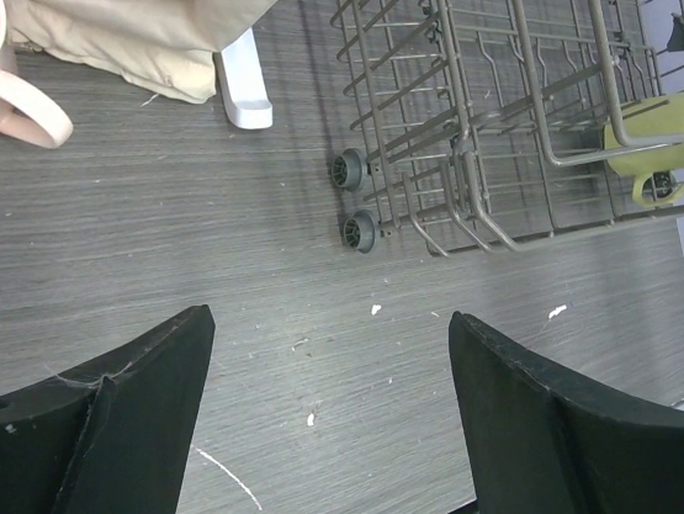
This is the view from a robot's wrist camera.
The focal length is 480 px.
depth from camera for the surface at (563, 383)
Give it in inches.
~3.5 in.
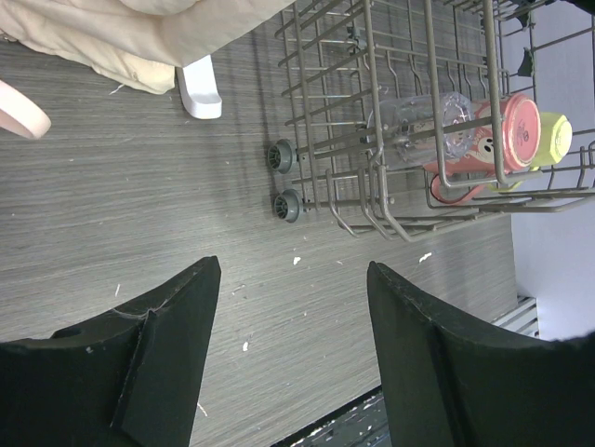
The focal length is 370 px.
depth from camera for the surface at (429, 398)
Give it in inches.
~3.2 in.
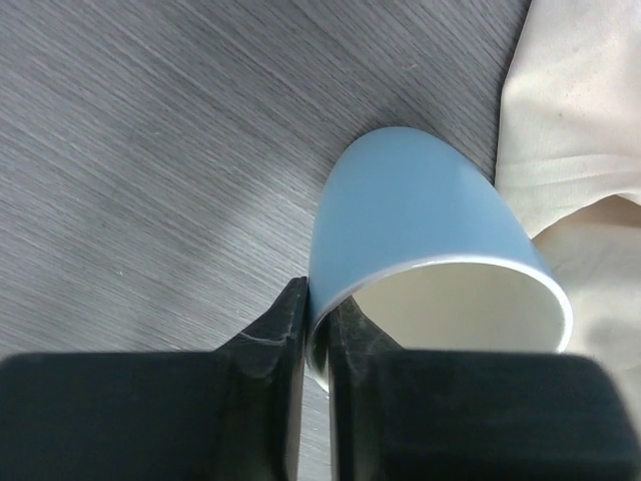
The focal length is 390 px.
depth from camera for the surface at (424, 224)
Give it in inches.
~4.2 in.
